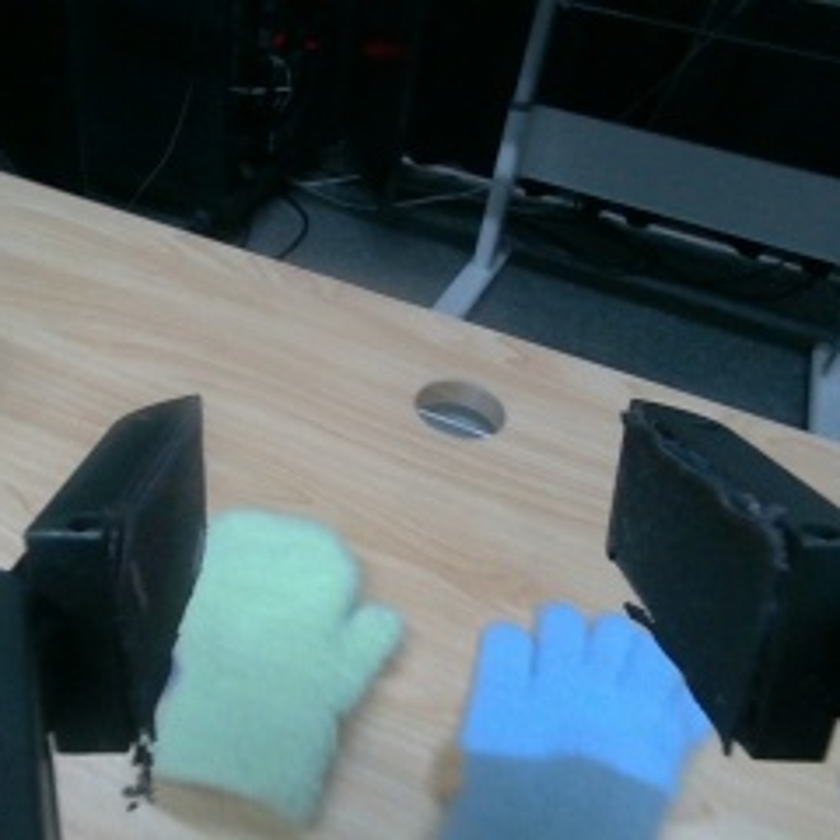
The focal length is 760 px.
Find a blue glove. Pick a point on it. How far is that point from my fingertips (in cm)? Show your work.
Where the fingertips would meet: pixel (394, 463), depth ≈ 11.2 cm
Blue glove: pixel (572, 712), depth ≈ 27.3 cm
Forward = object depth − fingertip depth = 27.3 − 11.2 = 16.1 cm
Right of the fingertips ≈ 7.7 cm
Down from the fingertips ≈ 9.9 cm
Distance = √(forward² + right² + down²) = √(16.1² + 7.7² + 9.9²) = 20.4 cm
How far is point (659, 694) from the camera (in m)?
0.28
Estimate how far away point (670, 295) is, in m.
1.76
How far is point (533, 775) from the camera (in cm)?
25.1
